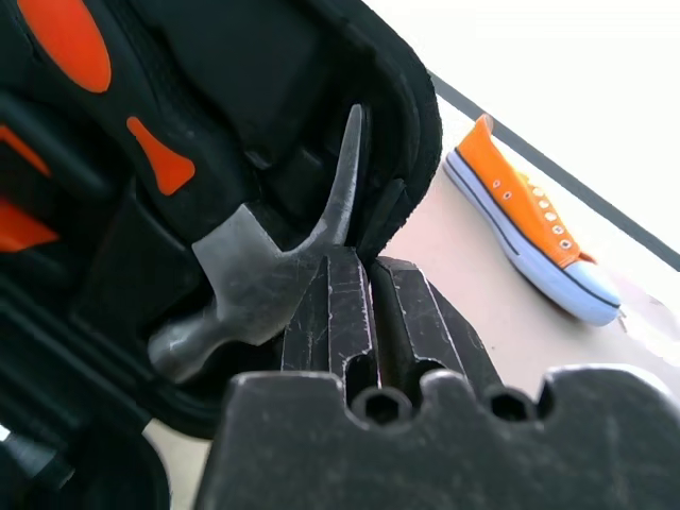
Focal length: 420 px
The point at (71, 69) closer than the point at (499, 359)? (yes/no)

Yes.

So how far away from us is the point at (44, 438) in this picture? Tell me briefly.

Close to 13.4 cm.

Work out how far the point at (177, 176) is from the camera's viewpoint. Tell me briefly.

I'd say 12.2 cm.

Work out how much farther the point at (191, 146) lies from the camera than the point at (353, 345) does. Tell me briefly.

Around 5.2 cm, I think.

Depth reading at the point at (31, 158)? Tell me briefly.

That's 13.1 cm.

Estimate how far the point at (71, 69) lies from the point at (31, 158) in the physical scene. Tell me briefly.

Roughly 3.5 cm in a straight line.

